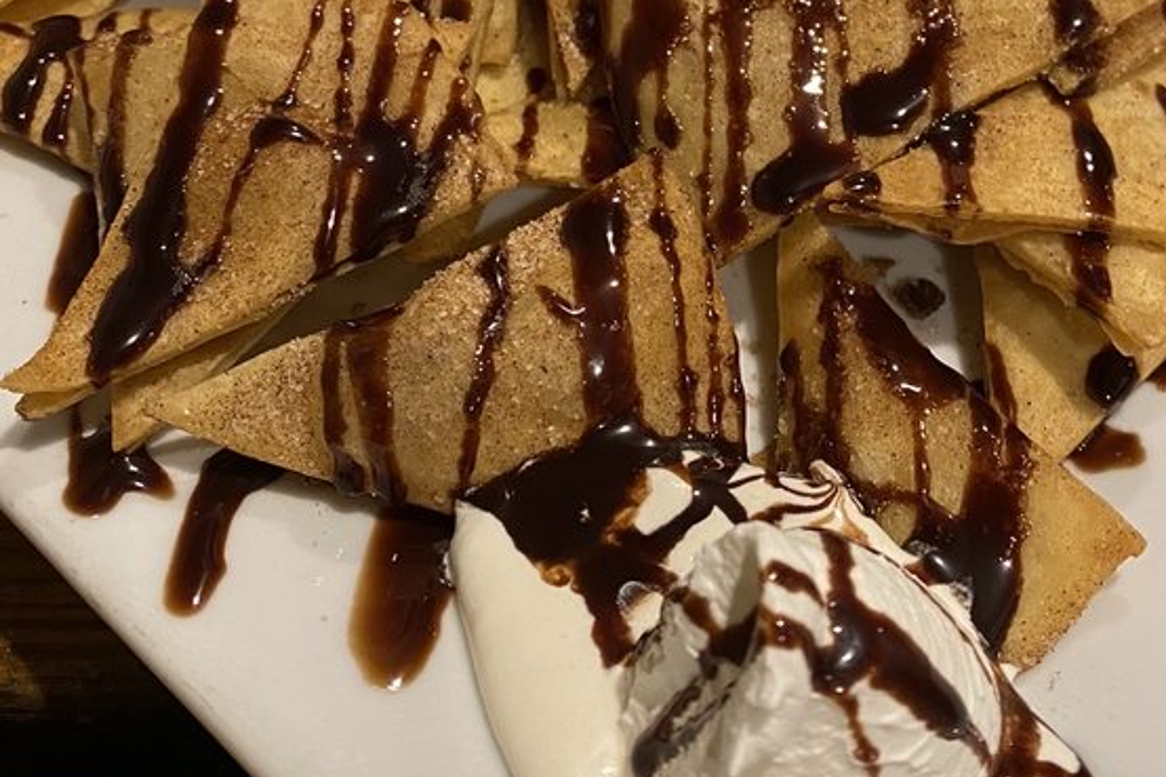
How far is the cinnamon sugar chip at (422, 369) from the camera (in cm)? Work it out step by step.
Edge pixels: (170, 430), (678, 178)
Actual size ≈ 9.2 cm
Apparent size = √((678 - 170)² + (430 - 178)²) = 567 px
Focal length ≈ 1710 px
Depth = focal length · actual size / apparent size = 1710 · 9.2 / 567 = 27.7 cm
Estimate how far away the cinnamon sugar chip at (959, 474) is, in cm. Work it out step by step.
Edge pixels: (775, 245), (1112, 577)
Actual size ≈ 7.8 cm
Apparent size = √((1112 - 775)² + (577 - 245)²) = 473 px
Depth = focal length · actual size / apparent size = 1710 · 7.8 / 473 = 28.2 cm
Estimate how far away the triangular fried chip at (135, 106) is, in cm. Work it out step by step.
Edge pixels: (148, 8), (101, 234)
Actual size ≈ 4.0 cm
Apparent size = √((148 - 101)² + (234 - 8)²) = 231 px
Depth = focal length · actual size / apparent size = 1710 · 4.0 / 231 = 29.6 cm
